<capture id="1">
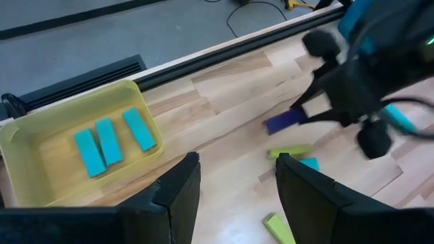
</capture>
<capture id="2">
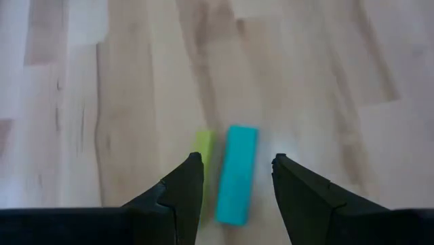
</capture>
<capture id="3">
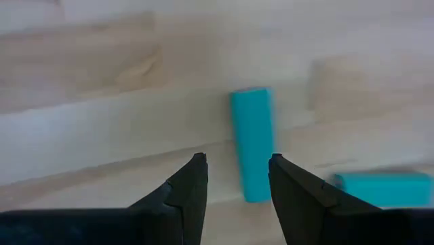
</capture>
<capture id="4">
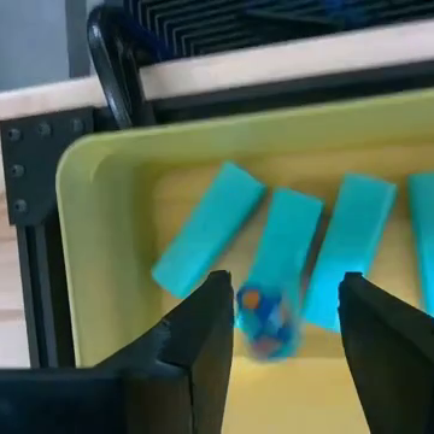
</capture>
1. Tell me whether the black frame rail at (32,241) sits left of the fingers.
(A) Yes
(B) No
A
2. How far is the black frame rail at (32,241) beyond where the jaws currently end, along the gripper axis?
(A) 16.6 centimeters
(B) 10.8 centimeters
B
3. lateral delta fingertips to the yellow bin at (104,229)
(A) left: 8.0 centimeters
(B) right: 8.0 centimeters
A
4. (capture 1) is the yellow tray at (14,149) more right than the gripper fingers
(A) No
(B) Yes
A
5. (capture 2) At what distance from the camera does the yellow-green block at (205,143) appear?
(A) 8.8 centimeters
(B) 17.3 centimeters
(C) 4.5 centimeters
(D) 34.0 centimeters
B
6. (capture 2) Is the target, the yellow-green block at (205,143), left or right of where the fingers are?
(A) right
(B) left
B
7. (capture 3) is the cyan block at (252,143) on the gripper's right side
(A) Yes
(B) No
A
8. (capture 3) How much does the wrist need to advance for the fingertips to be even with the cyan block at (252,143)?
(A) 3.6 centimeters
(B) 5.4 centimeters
A
